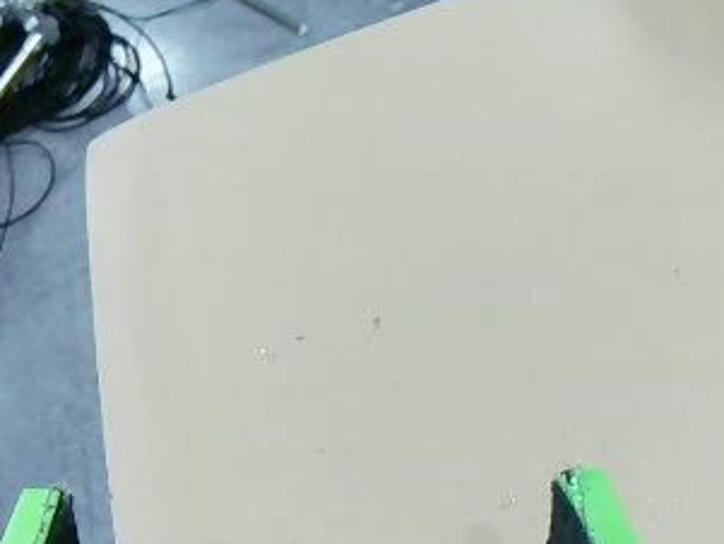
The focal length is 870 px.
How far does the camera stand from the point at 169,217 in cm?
42.1

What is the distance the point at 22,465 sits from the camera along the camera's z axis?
1529mm

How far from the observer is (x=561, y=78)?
37.0 cm

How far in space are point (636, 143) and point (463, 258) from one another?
8.7 cm

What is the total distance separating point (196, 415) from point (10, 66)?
1593 millimetres

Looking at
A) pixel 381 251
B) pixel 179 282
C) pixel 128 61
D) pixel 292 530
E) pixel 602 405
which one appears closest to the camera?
pixel 602 405

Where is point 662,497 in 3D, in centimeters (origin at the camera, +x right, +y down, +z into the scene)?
(11.0, 8.2, 29.8)

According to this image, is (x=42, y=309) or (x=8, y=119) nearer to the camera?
(x=42, y=309)

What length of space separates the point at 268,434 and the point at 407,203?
11.5cm

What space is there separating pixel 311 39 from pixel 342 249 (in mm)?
1305

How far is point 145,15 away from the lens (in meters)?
1.800

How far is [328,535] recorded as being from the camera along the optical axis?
338 mm

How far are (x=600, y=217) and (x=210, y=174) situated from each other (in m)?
0.189

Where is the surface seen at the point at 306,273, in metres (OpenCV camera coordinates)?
(-0.024, 0.001, 0.383)

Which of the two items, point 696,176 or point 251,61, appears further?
point 251,61

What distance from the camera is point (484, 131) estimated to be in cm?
37.5

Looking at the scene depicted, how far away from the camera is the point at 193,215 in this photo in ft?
1.367

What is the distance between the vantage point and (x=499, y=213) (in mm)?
359

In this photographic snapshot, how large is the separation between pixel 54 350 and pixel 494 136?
4.579 ft

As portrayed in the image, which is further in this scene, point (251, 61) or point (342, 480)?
point (251, 61)

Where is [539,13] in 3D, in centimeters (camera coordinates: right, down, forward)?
(8.2, -11.9, 38.5)

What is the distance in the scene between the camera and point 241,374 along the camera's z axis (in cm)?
37.7

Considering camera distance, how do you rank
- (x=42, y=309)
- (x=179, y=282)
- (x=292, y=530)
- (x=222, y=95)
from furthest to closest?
(x=42, y=309), (x=222, y=95), (x=179, y=282), (x=292, y=530)
